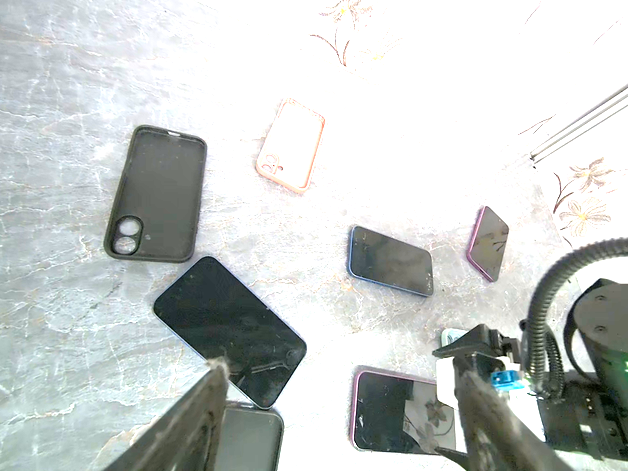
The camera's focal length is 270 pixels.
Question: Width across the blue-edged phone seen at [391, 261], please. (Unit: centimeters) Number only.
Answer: 7

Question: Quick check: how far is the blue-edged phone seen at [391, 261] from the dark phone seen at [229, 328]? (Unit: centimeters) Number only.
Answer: 23

